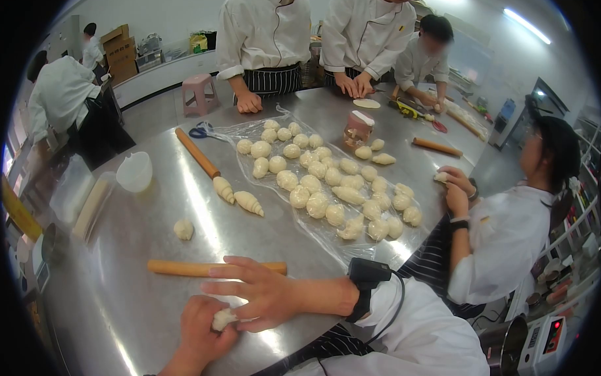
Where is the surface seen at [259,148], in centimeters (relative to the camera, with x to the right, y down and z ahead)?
(-11.5, -10.9, 54.5)

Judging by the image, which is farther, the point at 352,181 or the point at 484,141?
the point at 484,141

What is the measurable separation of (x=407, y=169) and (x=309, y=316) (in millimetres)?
529

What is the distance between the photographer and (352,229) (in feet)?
1.362

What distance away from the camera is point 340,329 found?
0.447 m

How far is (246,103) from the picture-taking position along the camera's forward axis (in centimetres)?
68.5

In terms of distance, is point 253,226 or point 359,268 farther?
point 253,226

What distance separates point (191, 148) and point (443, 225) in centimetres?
78.4

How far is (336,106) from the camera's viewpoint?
0.934 meters

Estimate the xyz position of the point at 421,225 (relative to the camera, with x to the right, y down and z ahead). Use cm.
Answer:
(32.1, 9.9, 45.8)

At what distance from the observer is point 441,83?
37.23 inches

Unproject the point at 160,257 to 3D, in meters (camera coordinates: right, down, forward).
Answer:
(-0.311, 0.151, 0.346)

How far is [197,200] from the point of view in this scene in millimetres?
439

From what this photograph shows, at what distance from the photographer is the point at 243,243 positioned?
0.404 meters

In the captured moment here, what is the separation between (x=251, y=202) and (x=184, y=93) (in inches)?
78.50

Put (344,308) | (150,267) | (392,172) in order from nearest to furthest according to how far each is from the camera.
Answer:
(344,308)
(150,267)
(392,172)

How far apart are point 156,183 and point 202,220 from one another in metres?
0.199

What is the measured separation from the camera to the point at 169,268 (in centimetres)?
30.7

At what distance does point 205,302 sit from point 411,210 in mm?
495

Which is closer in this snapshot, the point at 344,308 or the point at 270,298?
the point at 270,298

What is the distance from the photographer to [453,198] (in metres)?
0.485

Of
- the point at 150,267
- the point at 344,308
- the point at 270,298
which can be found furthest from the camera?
the point at 150,267

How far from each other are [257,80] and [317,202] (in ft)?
1.970
